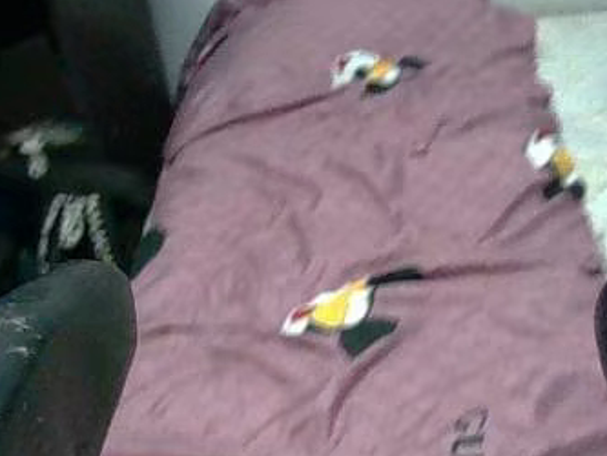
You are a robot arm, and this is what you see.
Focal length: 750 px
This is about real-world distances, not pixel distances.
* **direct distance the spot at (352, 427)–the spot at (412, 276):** 17.8 centimetres
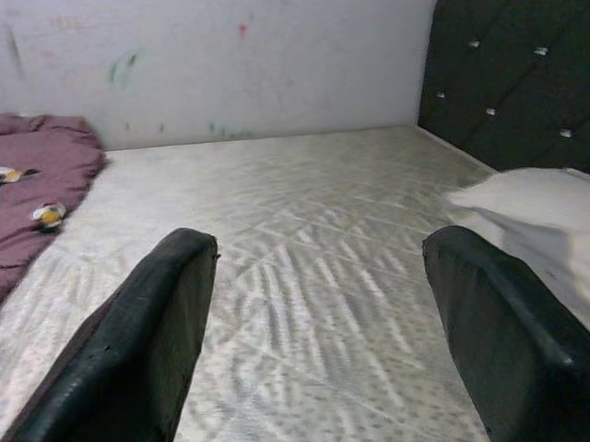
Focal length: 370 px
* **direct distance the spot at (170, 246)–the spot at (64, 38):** 143.5 centimetres
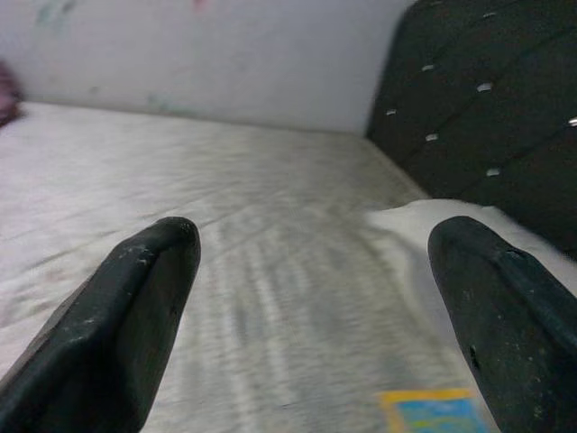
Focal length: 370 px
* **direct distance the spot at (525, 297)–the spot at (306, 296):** 62.3 centimetres
